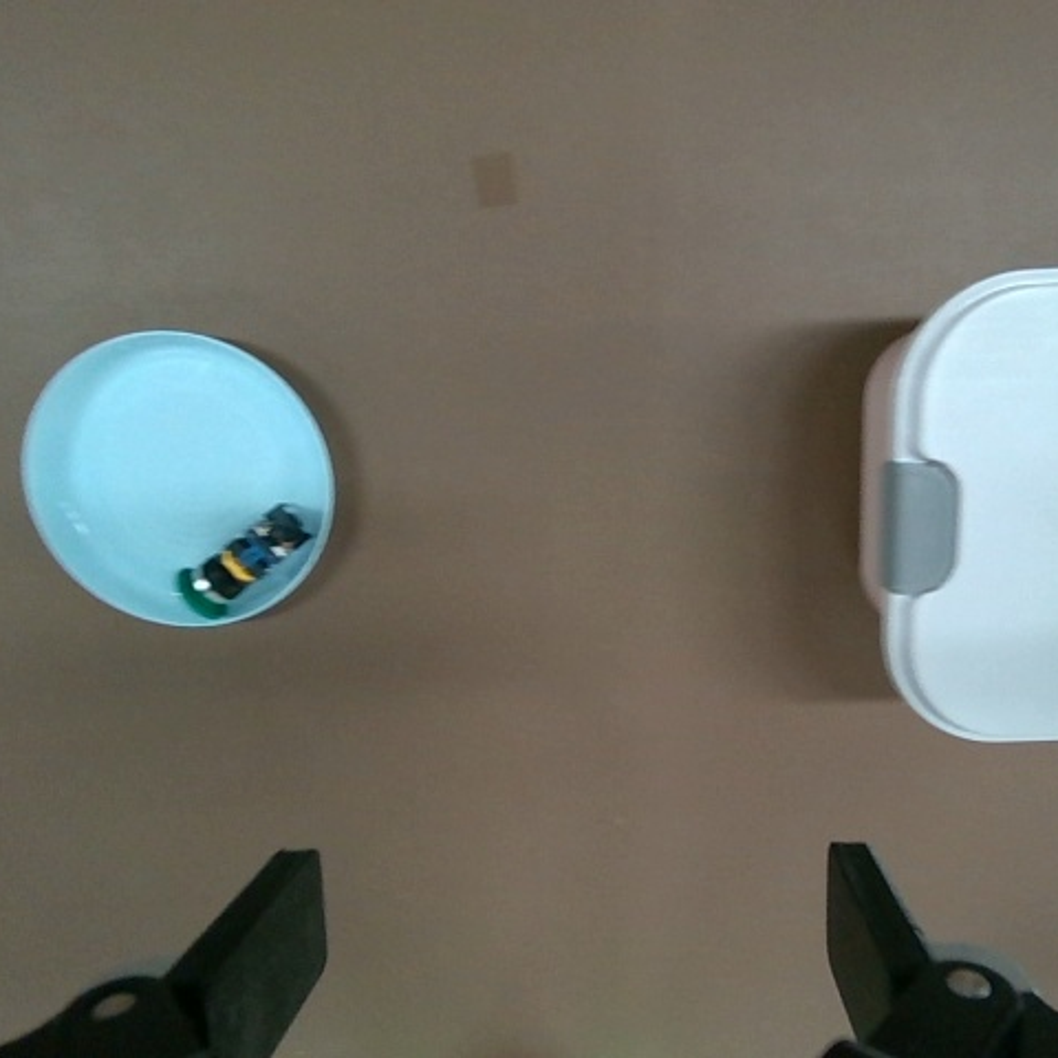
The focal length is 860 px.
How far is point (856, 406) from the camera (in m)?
0.548
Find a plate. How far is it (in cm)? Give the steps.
Position in the image: (166, 439)
Opposite edges: (23, 478), (331, 478)
Span in the image = 331 − 23 = 308 px
Actual span ≈ 18.7 cm
Distance = focal length × actual span / span in the image = 860 × 18.7 / 308 = 52.2 cm
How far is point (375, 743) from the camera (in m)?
0.585
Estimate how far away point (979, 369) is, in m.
0.395
